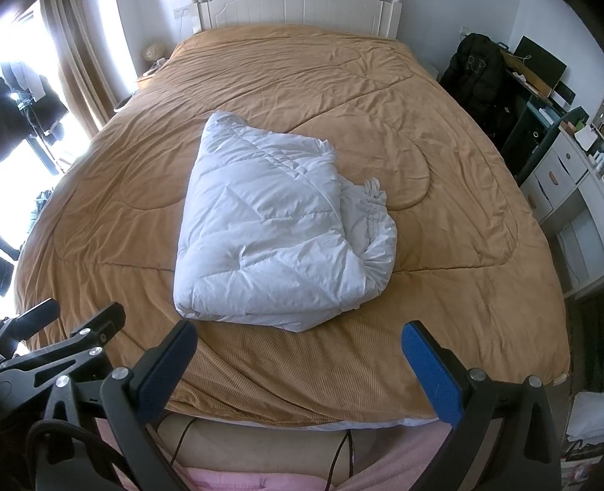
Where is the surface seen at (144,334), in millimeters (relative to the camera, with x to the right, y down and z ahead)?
(-241, 134, 293)

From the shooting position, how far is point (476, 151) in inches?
20.99

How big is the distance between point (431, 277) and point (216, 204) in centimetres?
34.2

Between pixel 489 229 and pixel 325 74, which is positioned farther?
pixel 325 74

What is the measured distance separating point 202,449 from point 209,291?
225mm

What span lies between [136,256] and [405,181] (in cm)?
53.5

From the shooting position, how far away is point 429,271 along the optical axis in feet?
1.17

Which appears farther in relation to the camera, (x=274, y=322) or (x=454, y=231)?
(x=454, y=231)

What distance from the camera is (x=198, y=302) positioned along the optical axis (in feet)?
0.83

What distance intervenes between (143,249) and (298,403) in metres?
0.35

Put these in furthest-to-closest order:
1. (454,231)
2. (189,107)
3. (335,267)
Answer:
(189,107) > (454,231) > (335,267)

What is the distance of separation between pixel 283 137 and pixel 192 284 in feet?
0.92

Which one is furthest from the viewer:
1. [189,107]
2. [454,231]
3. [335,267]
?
[189,107]

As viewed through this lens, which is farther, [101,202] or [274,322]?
[101,202]

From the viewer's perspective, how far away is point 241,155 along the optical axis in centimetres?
35.3

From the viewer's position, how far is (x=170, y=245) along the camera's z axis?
35.9 centimetres

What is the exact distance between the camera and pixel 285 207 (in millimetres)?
296

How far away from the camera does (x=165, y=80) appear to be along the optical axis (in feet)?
2.48

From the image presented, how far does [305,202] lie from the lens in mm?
301

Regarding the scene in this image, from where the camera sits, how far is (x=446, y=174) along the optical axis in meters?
0.48

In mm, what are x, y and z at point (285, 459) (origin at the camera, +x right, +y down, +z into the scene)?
(-20, 270, 215)

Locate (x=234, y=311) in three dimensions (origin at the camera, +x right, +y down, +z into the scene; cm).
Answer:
(-7.5, 7.3, 25.3)

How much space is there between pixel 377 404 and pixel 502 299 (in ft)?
0.98
